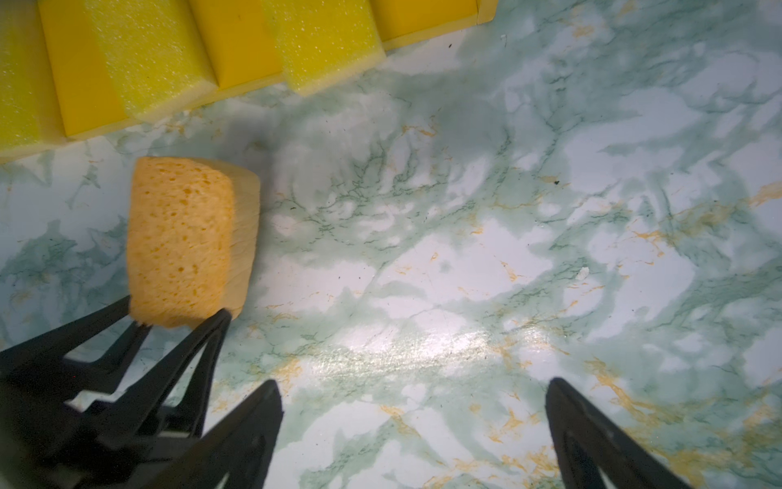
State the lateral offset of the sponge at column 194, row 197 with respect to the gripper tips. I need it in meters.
left 0.142
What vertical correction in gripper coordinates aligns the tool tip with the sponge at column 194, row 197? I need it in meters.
up 0.030
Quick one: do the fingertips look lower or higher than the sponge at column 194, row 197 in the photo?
lower
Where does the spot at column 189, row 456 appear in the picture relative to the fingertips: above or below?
below
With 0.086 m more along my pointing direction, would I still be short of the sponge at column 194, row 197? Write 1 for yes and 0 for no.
1
